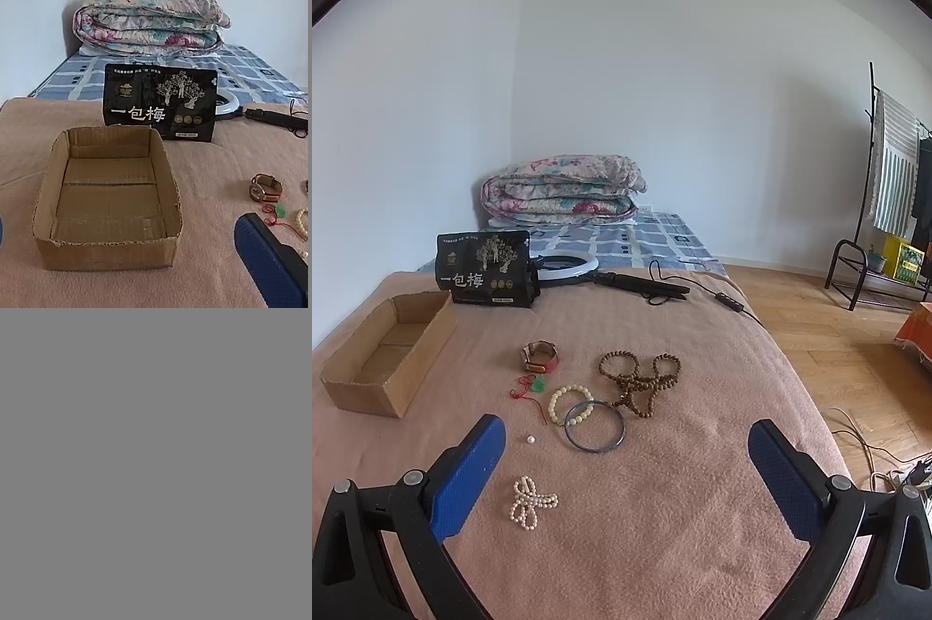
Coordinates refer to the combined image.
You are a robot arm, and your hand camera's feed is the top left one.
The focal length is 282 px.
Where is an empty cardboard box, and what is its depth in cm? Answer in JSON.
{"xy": [108, 206], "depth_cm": 40.7}
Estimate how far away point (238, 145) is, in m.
0.56
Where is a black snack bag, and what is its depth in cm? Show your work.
Pixel: (160, 108)
Edge pixels: (102, 97), (215, 107)
Apparent size = √((215 - 102)² + (107 - 97)²) = 113 px
Real size ≈ 23.6 cm
Distance from the camera = focal length · real size / apparent size = 282 · 23.6 / 113 = 58.9 cm
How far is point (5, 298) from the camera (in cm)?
27.1
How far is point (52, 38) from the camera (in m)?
1.10
